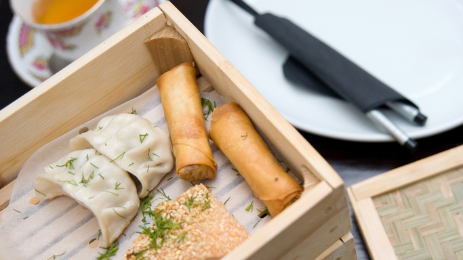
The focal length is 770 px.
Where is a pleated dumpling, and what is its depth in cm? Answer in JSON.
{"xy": [131, 147], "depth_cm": 51.5}
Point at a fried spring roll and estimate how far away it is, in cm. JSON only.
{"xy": [186, 123], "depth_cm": 51.7}
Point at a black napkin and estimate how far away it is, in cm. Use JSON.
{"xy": [326, 67], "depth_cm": 65.4}
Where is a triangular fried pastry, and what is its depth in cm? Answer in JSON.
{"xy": [186, 234], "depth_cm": 48.4}
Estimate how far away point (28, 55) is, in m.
0.711
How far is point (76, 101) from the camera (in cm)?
52.6
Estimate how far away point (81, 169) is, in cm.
51.0
